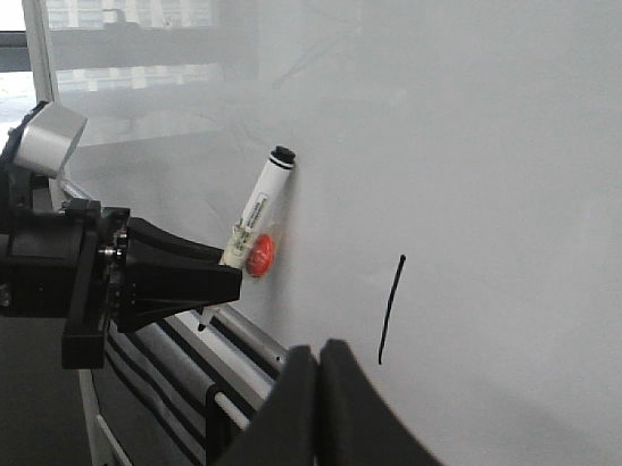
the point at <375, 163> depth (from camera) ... 11 in
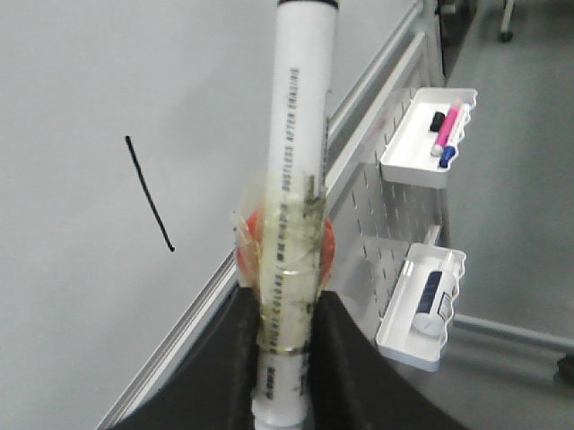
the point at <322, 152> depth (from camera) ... 4 in
